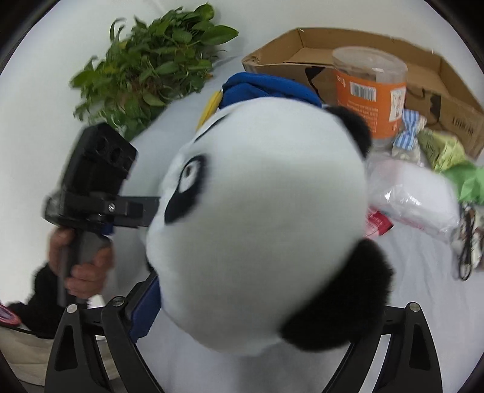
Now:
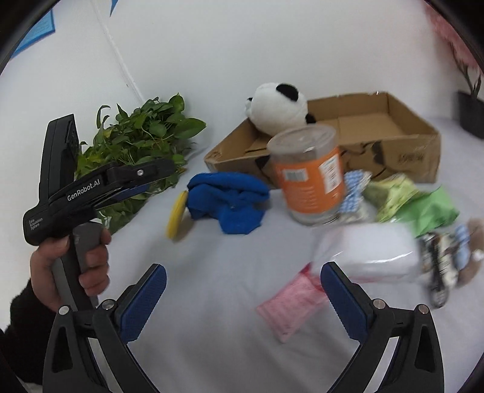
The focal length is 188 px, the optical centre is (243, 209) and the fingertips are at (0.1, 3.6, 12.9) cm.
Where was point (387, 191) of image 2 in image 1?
[443, 144]
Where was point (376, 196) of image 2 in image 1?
[427, 144]
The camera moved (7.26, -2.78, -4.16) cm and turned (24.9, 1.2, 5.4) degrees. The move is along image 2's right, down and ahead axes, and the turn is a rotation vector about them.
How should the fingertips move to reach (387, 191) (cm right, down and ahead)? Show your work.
Same point in image 1: (443, 144)
Lens distortion: too large to triangulate
Depth by eye ≈ 17.7 cm
Right of the camera ≈ 17.4 cm
Down from the camera ≈ -2.2 cm
Offset = (right, down, depth) - fingertips = (17.4, -2.2, 17.7) - (0.1, 3.6, 12.9) = (17.3, -5.8, 4.8) cm
Is that point where the fingertips would close? no
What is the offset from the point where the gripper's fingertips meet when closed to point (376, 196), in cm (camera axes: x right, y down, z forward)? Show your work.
Same point in image 1: (427, 144)
Lens distortion: too large to triangulate
Depth by eye ≈ 19.1 cm
Right of the camera ≈ 16.6 cm
Down from the camera ≈ -1.7 cm
Offset = (right, down, depth) - fingertips = (16.6, -1.7, 19.1) - (0.1, 3.6, 12.9) = (16.5, -5.3, 6.2) cm
Is that point where the fingertips would close? no
